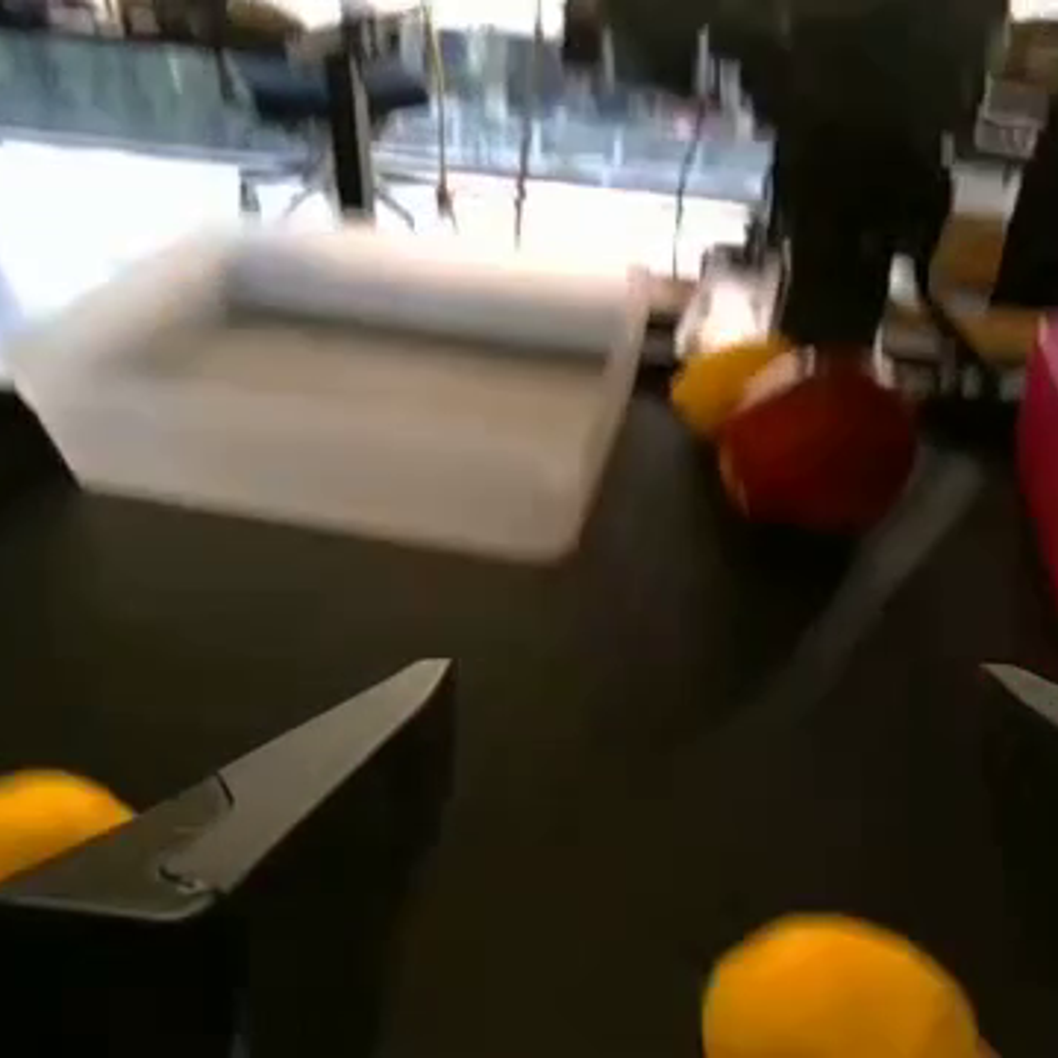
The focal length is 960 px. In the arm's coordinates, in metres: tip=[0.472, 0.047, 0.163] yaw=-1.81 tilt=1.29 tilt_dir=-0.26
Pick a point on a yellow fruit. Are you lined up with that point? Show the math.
Yellow fruit: at (844, 994)
Going straight down, the gripper lands: below the picture
Offset right in the picture ≈ 0.047 m
Offset up in the picture ≈ 0.039 m
Picture right, in the arm's axes = (cos(yaw), sin(yaw)) = (cos(-1.81), sin(-1.81)) = (-0.237, -0.972)
Picture up, in the arm's axes = (-sin(yaw), cos(yaw)) = (0.972, -0.237)
Move = offset right × picture right + offset up × picture up = 0.047 × (-0.237, -0.972) + 0.039 × (0.972, -0.237) = (0.027, -0.055) m
New position = tip + move = (0.472, 0.047) + (0.027, -0.055) = (0.499, -0.008) m
Distance to move = √(0.027² + (-0.055)²) = 0.061 m
Lined up (within 0.02 m)? 0.061 ≥ 0.02, so no
